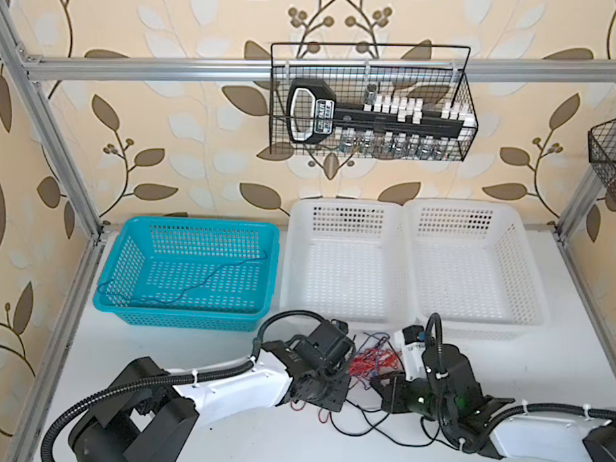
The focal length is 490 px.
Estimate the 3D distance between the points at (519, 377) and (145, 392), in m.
0.752
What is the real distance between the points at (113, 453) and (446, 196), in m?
0.958
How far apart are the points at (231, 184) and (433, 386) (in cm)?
68.3
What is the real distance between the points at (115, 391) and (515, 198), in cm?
104.8
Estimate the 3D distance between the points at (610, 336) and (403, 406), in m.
0.583
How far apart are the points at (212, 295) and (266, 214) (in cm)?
26.1
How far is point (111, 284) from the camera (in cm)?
101.3
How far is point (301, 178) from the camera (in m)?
1.146
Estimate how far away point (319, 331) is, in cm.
72.5
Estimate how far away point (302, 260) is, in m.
1.162
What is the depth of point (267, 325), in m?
0.836
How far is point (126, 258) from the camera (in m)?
1.076
